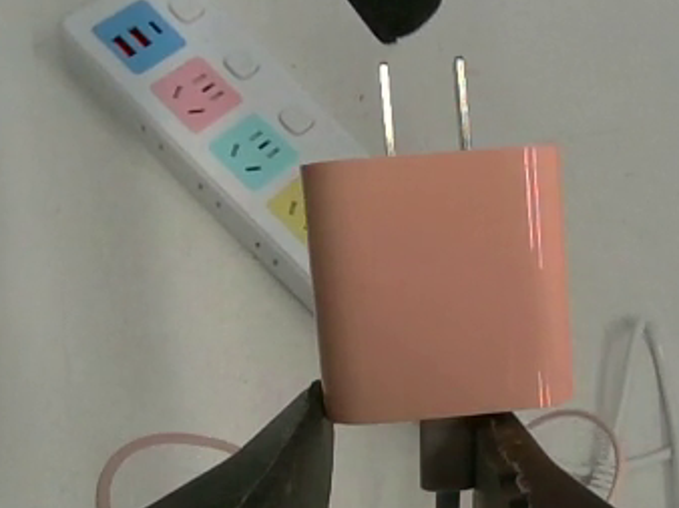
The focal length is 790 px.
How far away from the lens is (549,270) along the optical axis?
0.394 ft

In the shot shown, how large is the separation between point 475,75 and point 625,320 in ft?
0.60

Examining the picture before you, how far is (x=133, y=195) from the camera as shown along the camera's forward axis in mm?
429

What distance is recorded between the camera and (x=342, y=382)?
124 mm

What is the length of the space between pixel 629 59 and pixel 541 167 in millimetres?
479

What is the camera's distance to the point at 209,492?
94 millimetres

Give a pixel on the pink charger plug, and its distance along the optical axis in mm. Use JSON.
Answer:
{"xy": [436, 282], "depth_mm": 121}

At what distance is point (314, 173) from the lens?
4.84 inches

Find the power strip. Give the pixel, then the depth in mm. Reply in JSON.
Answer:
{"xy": [205, 111], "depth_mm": 421}

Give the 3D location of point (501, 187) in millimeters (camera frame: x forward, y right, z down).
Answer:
(120, 25, -10)

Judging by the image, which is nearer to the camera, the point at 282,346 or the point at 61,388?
the point at 61,388

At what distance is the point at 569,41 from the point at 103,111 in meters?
0.31

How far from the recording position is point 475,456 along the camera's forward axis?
0.385 ft

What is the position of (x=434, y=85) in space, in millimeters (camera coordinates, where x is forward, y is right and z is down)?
(500, 61, -105)

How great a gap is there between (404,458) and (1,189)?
0.24m

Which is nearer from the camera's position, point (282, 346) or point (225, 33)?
point (282, 346)

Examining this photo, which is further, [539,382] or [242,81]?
[242,81]

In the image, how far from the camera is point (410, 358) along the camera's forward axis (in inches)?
4.79

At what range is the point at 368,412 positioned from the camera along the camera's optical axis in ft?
0.41
